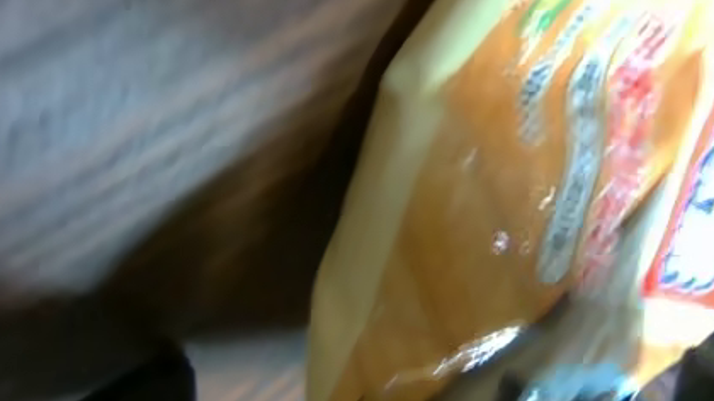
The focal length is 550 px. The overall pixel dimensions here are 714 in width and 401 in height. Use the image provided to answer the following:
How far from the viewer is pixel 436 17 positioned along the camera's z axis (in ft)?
0.219

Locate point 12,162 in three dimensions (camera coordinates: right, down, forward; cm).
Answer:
(-3.3, -0.4, 5.6)

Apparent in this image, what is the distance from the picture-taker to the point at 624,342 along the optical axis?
84 millimetres

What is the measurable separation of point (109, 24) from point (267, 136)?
0.080 ft

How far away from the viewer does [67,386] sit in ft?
0.288

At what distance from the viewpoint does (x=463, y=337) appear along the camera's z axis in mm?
75

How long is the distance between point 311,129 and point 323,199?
16mm

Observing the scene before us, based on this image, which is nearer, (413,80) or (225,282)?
(413,80)

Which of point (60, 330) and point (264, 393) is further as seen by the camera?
point (264, 393)

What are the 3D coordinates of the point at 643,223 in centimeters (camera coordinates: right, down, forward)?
(4.5, 0.4, 8.2)

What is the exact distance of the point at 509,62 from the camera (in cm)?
6.8

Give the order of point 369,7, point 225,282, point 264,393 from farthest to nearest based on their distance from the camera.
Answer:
point 264,393 > point 225,282 > point 369,7

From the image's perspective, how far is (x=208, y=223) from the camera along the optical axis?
0.078m

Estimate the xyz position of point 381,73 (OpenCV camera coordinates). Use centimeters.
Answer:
(0.3, -1.7, 7.5)

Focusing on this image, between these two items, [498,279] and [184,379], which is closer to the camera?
[498,279]

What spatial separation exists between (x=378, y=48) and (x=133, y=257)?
0.041 meters

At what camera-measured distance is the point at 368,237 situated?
0.077 meters

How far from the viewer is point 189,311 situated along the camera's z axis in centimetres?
9.1

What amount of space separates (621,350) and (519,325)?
0.84 inches

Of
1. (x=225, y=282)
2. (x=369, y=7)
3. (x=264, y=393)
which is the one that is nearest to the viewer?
(x=369, y=7)

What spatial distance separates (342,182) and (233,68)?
1.22 inches

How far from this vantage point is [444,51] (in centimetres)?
6.7

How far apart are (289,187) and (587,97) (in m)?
0.044
